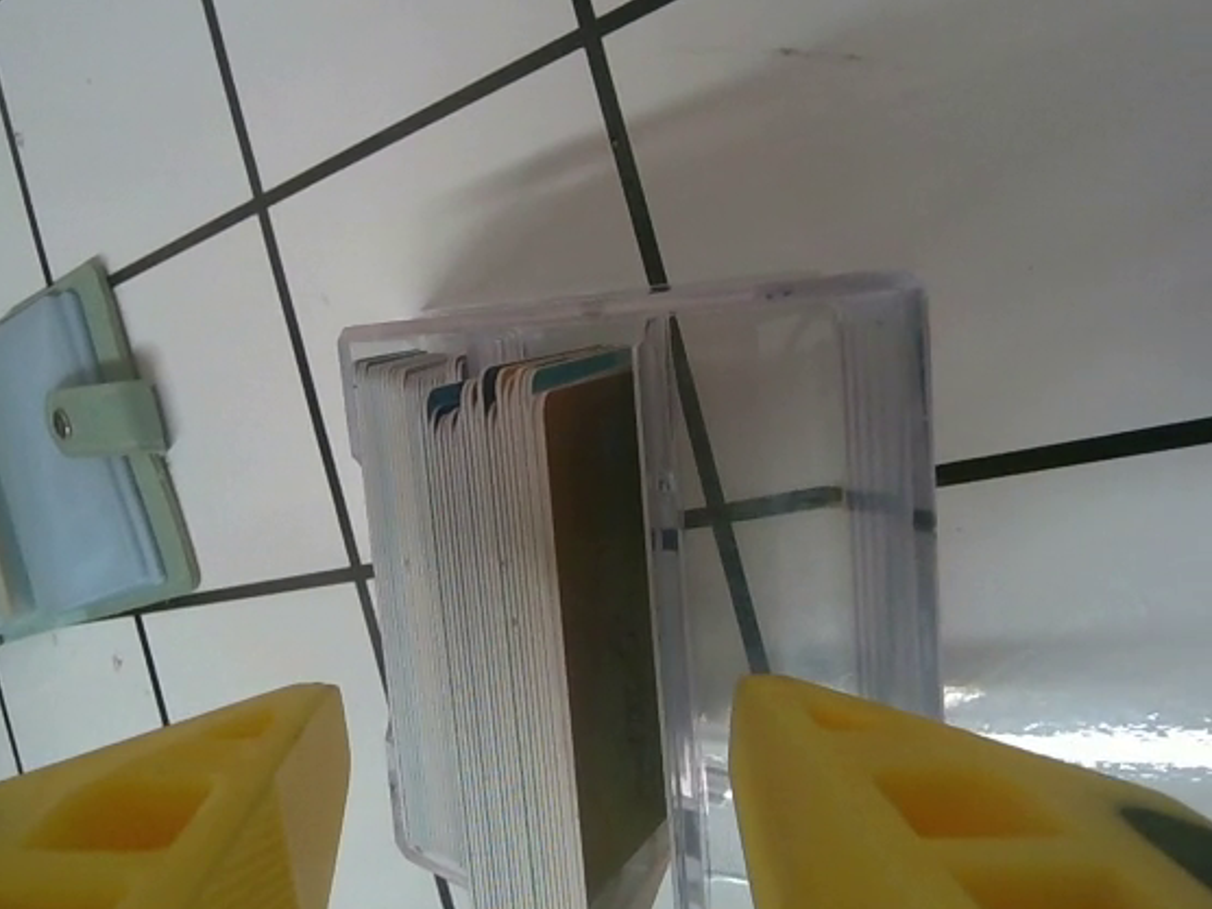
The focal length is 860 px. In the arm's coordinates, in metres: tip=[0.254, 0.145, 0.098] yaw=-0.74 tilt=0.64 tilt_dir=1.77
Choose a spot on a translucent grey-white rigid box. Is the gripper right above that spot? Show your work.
Translucent grey-white rigid box: at (783, 391)
Where the gripper would land: (768, 539)
Error right in the picture ~ 0.003 m
Error up in the picture ~ 0.028 m
Picture right, in the arm's axes = (cos(yaw), sin(yaw)) = (cos(-0.74), sin(-0.74)) = (0.738, -0.674)
Picture up, in the arm's axes = (-sin(yaw), cos(yaw)) = (0.674, 0.738)
Move = error right * picture right + error up * picture up = 0.003 * (0.738, -0.674) + 0.028 * (0.674, 0.738) = (0.021, 0.019) m
Goal = tip + move = (0.254, 0.145) + (0.021, 0.019) = (0.275, 0.164) m
Length of the move = sqrt(0.021**2 + 0.019**2) = 0.028 m
Lined up (within 0.02 m)? 0.028 >= 0.02, so no
